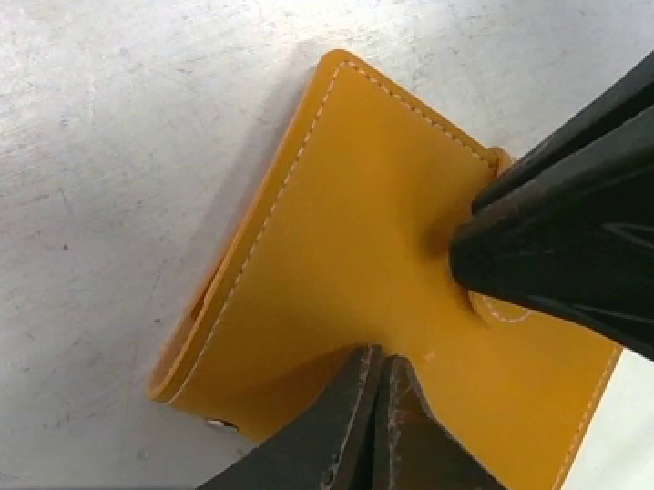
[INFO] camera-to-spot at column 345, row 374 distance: 0.127 m
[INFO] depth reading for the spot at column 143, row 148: 0.142 m
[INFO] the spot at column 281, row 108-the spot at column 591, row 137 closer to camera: the spot at column 591, row 137
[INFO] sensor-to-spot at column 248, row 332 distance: 0.140 m
